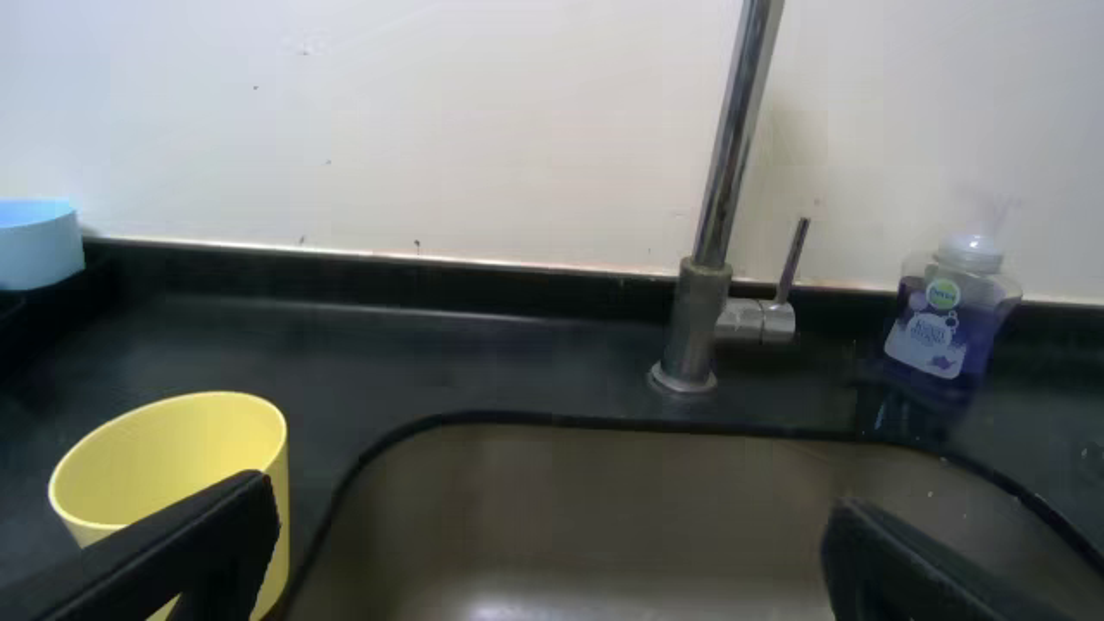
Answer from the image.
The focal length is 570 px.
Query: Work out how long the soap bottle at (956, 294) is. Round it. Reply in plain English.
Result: The maximum extent of the soap bottle at (956, 294) is roughly 13cm.
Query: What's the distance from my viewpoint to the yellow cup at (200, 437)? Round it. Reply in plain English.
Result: The estimated depth of the yellow cup at (200, 437) from the camera is 25cm.
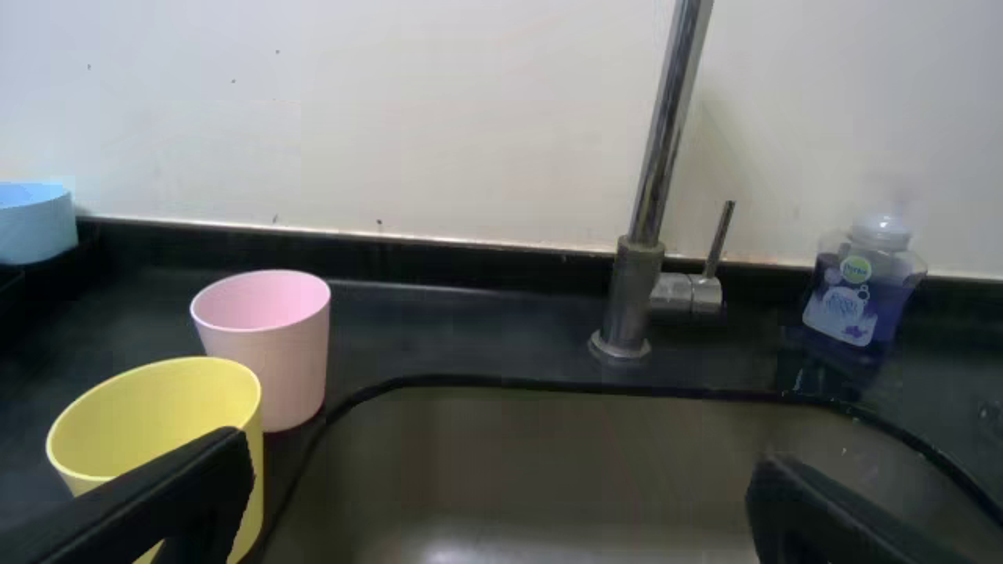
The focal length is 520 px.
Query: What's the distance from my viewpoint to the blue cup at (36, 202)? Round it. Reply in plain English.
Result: The estimated depth of the blue cup at (36, 202) from the camera is 40cm.
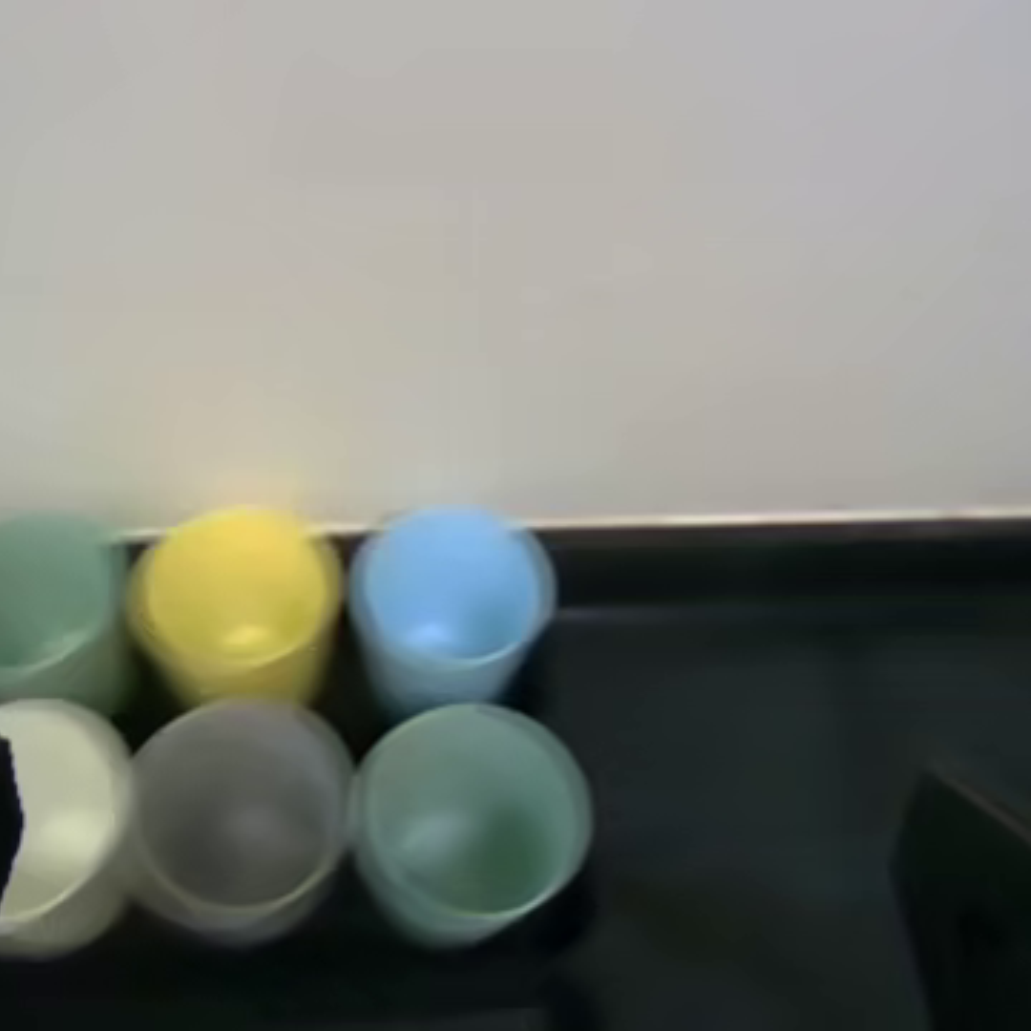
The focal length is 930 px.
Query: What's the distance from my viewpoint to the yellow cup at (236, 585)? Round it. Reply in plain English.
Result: The estimated depth of the yellow cup at (236, 585) from the camera is 39cm.
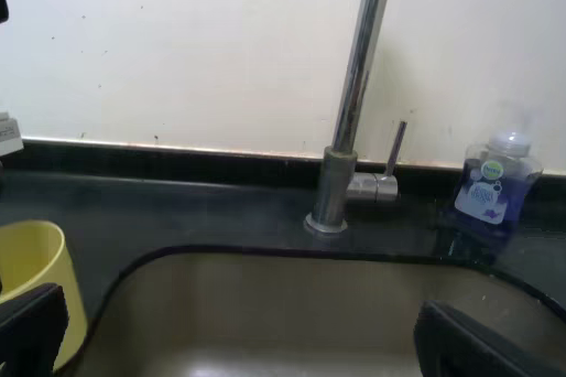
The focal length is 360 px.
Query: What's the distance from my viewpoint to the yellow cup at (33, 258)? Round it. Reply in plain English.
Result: The estimated depth of the yellow cup at (33, 258) from the camera is 25cm.
